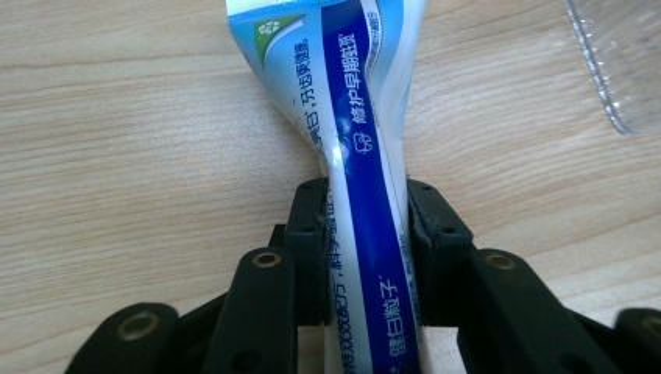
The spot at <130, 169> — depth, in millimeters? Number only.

119

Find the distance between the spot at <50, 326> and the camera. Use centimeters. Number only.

11.2

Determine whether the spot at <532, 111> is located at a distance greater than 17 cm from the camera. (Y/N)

N

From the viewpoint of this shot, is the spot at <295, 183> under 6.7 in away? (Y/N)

Y

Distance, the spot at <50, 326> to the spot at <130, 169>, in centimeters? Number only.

5.8

